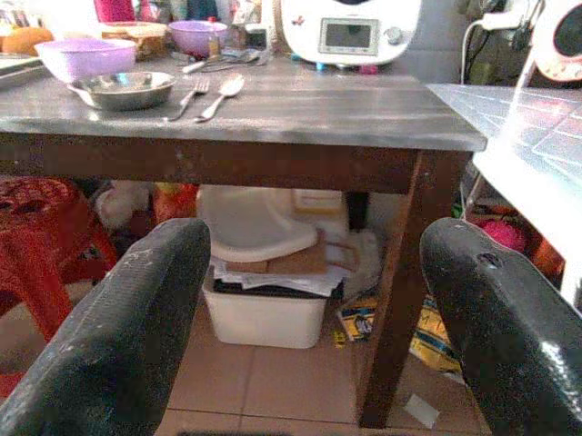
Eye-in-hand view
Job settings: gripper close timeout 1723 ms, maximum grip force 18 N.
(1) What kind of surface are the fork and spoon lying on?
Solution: A grey tabletop.
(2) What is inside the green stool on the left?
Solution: The stool is red, not green.
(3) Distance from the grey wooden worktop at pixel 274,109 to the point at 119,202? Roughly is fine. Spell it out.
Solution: Seven hundred thirty millimetres
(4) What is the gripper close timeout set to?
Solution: 1723 ms
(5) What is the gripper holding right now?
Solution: Nothing; its jaws are open and empty.
